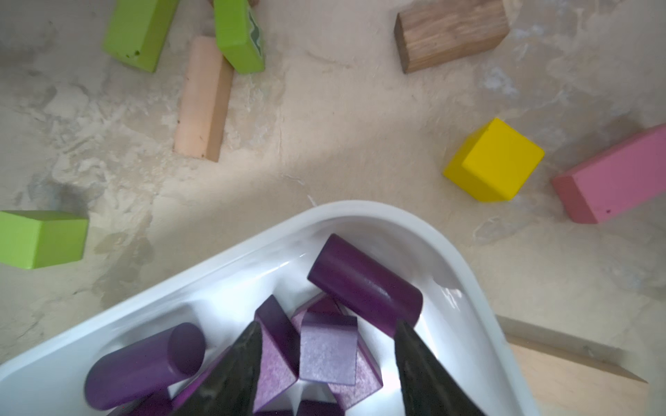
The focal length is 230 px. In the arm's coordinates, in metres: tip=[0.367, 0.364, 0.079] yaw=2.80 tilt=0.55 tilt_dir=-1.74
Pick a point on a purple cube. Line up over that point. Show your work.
Purple cube: at (328, 353)
Spot straight below the gripper: (338, 305)
Offset right in the picture ≈ -0.006 m
Offset up in the picture ≈ -0.023 m
Picture right, in the arm's axes = (cos(yaw), sin(yaw)) = (cos(2.80), sin(2.80)) = (-0.942, 0.335)
Picture up, in the arm's axes = (-sin(yaw), cos(yaw)) = (-0.335, -0.942)
Move = offset right * picture right + offset up * picture up = -0.006 * (-0.942, 0.335) + (-0.023) * (-0.335, -0.942) = (0.013, 0.020) m
Goal = tip + move = (0.367, 0.364) + (0.013, 0.020) = (0.380, 0.384) m
Distance to move = sqrt(0.013^2 + 0.020^2) = 0.024 m
Lined up already (within 0.02 m)? 0.024 >= 0.02, so no
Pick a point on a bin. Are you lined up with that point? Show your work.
Bin: at (464, 274)
Spot straight below the gripper: (338, 305)
Offset right in the picture ≈ 0.051 m
Offset up in the picture ≈ 0.027 m
Picture right, in the arm's axes = (cos(yaw), sin(yaw)) = (cos(2.80), sin(2.80)) = (-0.942, 0.335)
Picture up, in the arm's axes = (-sin(yaw), cos(yaw)) = (-0.335, -0.942)
Move = offset right * picture right + offset up * picture up = 0.051 * (-0.942, 0.335) + 0.027 * (-0.335, -0.942) = (-0.057, -0.008) m
Goal = tip + move = (0.367, 0.364) + (-0.057, -0.008) = (0.310, 0.356) m
Distance to move = sqrt((-0.057)^2 + (-0.008)^2) = 0.058 m
Lined up (within 0.02 m)? 0.058 >= 0.02, so no
